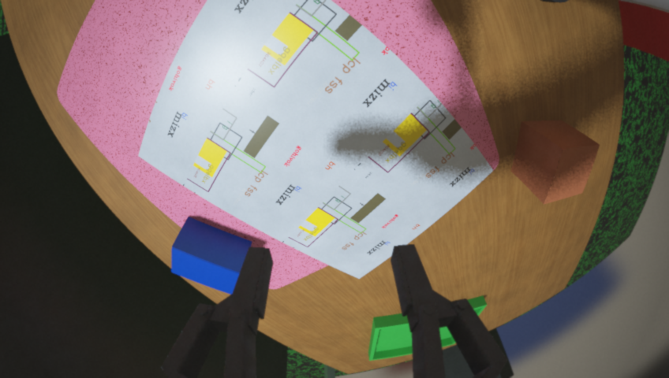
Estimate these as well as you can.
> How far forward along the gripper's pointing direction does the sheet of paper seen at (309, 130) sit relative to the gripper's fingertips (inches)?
Looks like 4.3 in.
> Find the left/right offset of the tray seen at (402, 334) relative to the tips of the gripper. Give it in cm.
14.2 cm right or so.
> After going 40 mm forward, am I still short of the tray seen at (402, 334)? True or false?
true
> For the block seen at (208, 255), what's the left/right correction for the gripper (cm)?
For the block seen at (208, 255): 12.1 cm left.
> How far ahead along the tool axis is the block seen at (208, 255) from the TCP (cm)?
The block seen at (208, 255) is 6.5 cm ahead.
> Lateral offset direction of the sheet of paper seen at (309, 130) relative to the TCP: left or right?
Left, judging by the image.
